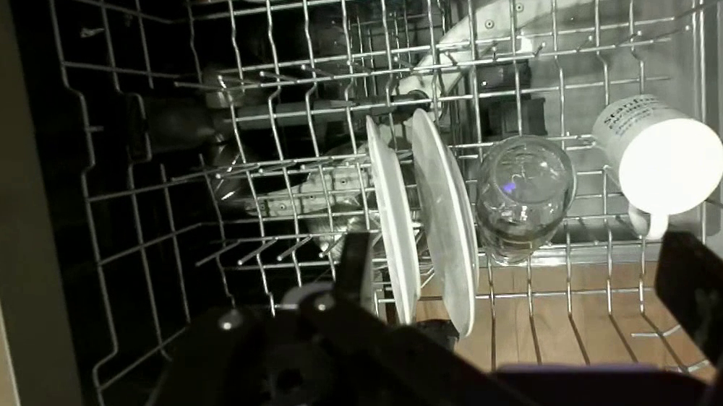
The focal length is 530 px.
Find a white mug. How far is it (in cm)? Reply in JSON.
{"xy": [666, 163], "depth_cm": 41.9}
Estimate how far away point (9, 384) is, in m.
0.29
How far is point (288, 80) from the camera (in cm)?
56.3
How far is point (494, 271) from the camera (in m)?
0.59
